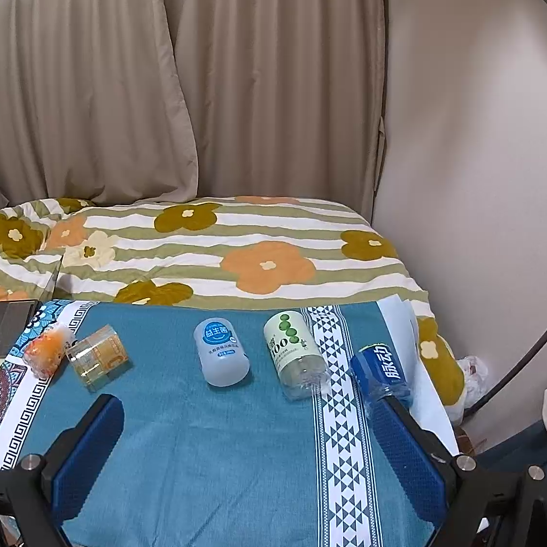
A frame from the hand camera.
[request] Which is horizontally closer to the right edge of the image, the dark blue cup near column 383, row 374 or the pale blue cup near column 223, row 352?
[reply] the dark blue cup
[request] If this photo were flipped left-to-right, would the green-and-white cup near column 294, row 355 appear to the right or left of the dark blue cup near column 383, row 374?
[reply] right
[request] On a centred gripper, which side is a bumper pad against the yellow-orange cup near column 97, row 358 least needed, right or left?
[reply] right
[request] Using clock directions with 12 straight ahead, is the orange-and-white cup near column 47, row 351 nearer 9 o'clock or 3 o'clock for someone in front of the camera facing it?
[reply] 3 o'clock
